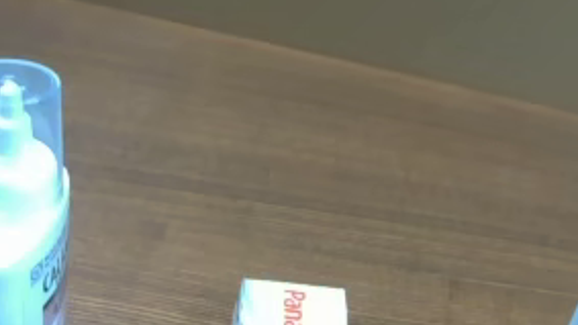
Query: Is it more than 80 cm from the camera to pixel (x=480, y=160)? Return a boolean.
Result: False
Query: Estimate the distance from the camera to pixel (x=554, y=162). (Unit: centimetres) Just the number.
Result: 52.0
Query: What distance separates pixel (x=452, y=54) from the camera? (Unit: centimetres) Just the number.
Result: 59.1
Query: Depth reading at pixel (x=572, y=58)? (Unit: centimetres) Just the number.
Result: 57.6
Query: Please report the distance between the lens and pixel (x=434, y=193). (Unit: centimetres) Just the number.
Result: 45.3
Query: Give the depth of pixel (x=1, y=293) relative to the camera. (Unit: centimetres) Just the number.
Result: 21.9
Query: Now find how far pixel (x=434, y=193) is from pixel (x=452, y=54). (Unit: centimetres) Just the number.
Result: 18.9
